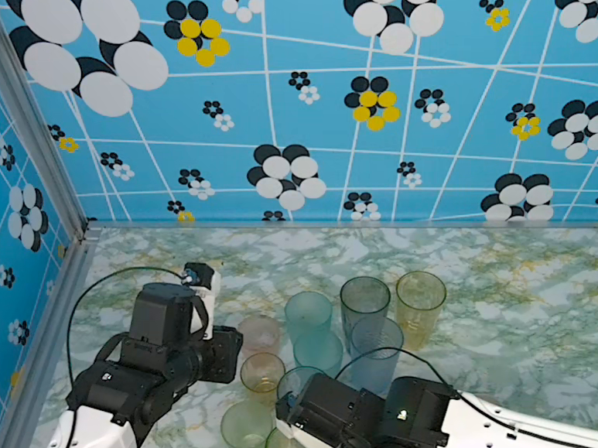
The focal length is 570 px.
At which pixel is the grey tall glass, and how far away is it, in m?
(362, 297), 0.980 m
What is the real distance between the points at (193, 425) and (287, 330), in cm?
22.0
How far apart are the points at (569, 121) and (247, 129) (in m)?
0.611
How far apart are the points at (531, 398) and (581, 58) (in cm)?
58.9
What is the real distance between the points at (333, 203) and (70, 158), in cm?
54.6
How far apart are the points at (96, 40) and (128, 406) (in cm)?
70.0
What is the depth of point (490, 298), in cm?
111.3
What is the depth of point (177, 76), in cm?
101.1
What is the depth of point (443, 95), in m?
1.038
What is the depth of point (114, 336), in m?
0.598
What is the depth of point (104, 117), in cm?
107.3
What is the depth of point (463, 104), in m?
1.051
